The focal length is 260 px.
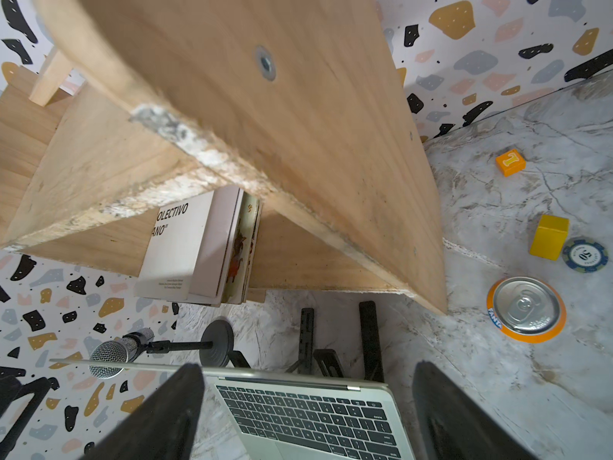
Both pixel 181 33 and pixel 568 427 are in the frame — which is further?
pixel 568 427

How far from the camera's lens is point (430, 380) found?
0.085m

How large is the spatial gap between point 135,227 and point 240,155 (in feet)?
1.340

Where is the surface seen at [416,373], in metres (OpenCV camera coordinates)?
(0.041, 0.049, 0.095)

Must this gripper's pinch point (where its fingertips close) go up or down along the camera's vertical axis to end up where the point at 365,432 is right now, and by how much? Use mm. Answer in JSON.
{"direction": "down", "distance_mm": 183}

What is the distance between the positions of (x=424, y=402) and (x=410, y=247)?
16.3 cm

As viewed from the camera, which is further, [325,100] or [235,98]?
[325,100]

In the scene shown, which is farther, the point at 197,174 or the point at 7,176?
the point at 7,176

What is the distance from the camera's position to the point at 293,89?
0.100 meters

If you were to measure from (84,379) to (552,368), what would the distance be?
0.928 m

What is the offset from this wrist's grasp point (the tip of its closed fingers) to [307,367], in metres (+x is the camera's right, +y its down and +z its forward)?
(0.000, 0.193, 0.397)

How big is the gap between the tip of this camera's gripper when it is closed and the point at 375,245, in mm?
87

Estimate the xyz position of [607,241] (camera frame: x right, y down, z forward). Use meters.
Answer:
(0.385, 0.014, 0.325)

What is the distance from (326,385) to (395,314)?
0.187 meters

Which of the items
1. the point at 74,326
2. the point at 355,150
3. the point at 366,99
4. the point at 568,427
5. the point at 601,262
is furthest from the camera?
the point at 74,326

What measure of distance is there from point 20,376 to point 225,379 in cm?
52.0

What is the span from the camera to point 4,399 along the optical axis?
0.228m

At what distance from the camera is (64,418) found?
60.1 cm

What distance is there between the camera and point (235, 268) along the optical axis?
1.201 ft

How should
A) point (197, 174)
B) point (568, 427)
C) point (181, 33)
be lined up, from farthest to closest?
point (568, 427), point (197, 174), point (181, 33)

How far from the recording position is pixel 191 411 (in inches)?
3.46

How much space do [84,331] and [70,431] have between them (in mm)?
203

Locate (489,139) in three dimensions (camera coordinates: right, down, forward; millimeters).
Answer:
(320, -148, 446)

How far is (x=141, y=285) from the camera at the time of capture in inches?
15.06

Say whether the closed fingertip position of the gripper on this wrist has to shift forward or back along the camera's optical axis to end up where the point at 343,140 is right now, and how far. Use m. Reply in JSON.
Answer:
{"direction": "forward", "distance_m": 0.038}

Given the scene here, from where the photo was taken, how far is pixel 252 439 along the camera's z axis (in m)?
0.449

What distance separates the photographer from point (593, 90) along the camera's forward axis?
1.249 feet
